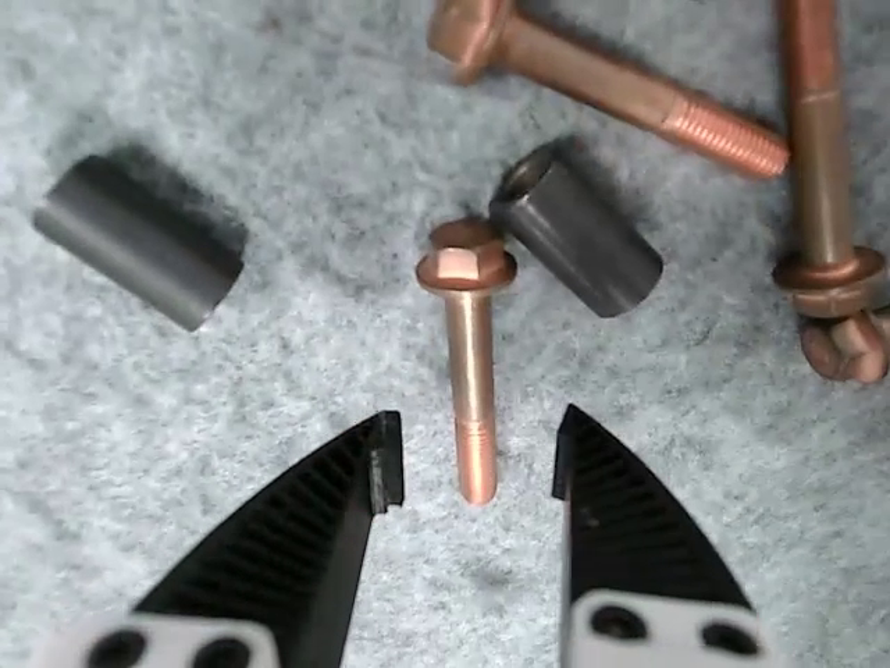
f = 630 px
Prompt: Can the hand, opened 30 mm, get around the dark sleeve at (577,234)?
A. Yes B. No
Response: A

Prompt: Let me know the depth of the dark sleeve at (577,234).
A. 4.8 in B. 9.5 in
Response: A

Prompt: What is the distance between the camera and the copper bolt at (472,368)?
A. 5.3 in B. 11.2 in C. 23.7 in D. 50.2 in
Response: A

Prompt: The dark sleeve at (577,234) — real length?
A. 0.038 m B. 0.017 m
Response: A

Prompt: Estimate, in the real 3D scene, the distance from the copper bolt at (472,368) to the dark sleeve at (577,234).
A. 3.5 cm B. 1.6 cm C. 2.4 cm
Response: A

